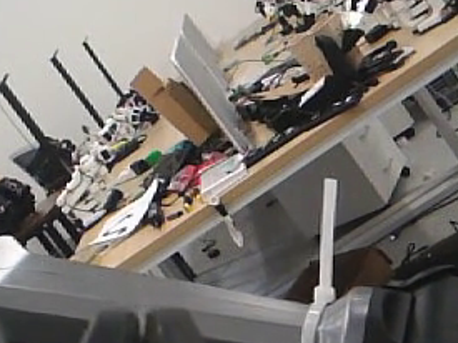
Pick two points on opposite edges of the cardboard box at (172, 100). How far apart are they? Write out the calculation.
Physical size ≈ 28.1 cm
Edges: (141, 69), (209, 136)
Size in the image = √((209 − 141)² + (136 − 69)²) = 95 px
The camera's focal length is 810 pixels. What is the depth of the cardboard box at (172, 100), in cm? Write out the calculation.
Distance from the camera = focal length × physical size / size in the image = 810 × 28.1 / 95 = 239.6 cm
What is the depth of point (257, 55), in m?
3.673
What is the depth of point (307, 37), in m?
2.077
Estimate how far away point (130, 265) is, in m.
1.988
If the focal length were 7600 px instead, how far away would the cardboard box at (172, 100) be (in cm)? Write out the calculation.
Distance from the camera = focal length × physical size / size in the image = 7600 × 28.1 / 95 = 2248.0 cm
